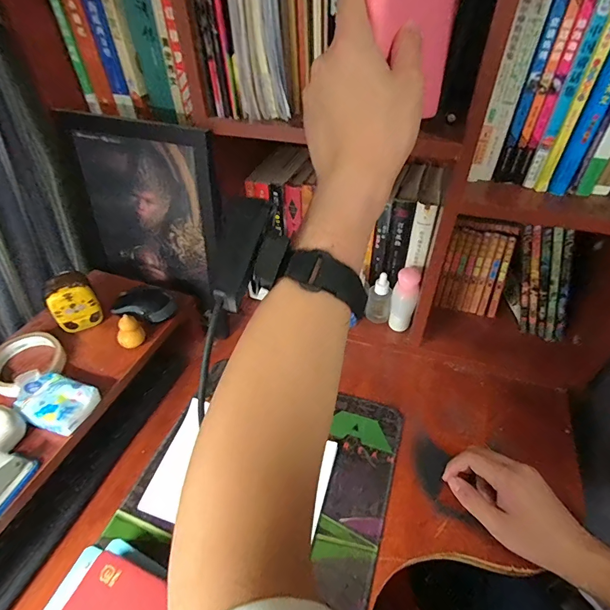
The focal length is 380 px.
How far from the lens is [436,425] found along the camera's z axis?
541mm

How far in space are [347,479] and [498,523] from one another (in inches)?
6.70

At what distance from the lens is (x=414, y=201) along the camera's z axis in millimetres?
530

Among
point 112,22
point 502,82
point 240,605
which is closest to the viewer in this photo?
point 240,605

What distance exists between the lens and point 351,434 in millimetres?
519

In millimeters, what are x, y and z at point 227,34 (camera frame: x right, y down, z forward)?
(-82, -284, 399)

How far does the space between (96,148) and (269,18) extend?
11.73 inches

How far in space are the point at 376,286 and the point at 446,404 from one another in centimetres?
20.7

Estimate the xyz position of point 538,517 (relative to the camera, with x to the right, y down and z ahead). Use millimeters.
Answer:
(240, 218, 391)

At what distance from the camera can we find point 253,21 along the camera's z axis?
0.39m

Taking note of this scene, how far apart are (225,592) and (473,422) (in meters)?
0.46

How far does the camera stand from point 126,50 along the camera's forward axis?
50.0cm

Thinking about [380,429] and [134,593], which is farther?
[380,429]

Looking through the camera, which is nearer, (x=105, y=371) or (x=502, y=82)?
(x=502, y=82)

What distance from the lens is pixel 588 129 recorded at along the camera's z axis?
386mm

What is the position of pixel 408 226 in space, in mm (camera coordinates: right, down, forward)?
(151, -115, 554)

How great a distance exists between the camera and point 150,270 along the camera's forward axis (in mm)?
619

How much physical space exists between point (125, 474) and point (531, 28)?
0.68 meters

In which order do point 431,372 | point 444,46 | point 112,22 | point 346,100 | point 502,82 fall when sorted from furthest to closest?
1. point 431,372
2. point 112,22
3. point 502,82
4. point 444,46
5. point 346,100

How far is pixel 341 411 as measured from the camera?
543mm

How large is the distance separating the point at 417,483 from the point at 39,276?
2.007ft

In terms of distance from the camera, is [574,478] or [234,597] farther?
[574,478]

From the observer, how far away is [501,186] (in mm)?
450
